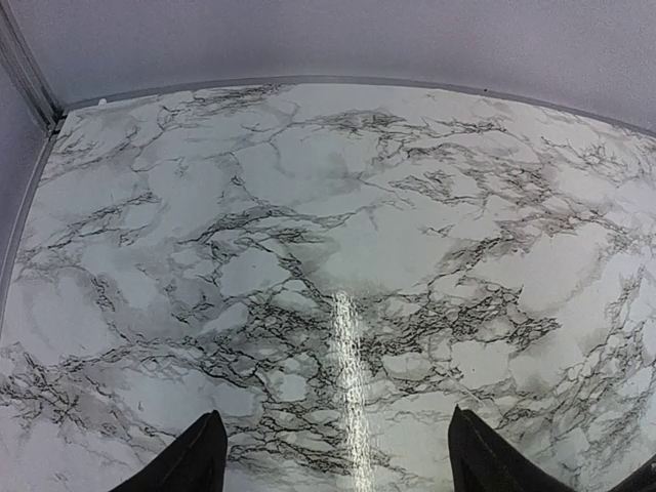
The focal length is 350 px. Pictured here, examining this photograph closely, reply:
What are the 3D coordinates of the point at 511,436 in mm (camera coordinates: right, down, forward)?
(149, 153, 236)

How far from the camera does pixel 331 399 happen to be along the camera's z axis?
242mm

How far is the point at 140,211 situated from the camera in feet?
0.96

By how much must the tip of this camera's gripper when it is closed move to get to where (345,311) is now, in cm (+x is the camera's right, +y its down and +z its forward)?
(0.8, -0.7, 18.0)

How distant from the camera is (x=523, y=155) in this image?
14.80 inches

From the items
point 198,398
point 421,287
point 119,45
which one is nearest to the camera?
point 198,398

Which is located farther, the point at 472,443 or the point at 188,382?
the point at 188,382

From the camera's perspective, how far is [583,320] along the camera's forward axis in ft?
0.94

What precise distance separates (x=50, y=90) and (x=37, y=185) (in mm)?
157

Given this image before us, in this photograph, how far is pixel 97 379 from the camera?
0.736ft

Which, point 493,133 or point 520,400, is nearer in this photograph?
point 520,400

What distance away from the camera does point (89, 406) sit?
21.4 cm

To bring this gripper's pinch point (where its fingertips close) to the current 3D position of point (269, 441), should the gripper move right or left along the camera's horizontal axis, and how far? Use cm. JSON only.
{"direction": "left", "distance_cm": 4.8}

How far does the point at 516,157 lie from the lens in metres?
0.37

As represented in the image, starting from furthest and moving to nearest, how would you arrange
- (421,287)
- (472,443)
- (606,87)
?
(606,87) → (421,287) → (472,443)

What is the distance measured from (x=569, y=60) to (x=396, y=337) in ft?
1.58

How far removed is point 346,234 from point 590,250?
0.29 metres

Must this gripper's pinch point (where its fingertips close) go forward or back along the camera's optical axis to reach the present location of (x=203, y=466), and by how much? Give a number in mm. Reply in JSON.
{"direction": "back", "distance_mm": 17}

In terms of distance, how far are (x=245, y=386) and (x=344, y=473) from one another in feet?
0.32

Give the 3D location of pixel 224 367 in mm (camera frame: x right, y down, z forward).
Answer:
(-83, 86, 244)

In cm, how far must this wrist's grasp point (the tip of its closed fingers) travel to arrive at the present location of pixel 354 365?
16.5

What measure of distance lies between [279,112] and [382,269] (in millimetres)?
210

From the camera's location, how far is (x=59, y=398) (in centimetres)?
21.1

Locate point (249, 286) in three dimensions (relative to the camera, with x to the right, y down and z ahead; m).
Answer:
(-0.068, 0.027, 0.273)

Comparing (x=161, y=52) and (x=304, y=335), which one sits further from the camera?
(x=161, y=52)

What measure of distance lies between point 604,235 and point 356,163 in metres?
0.32

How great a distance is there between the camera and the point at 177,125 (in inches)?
13.47
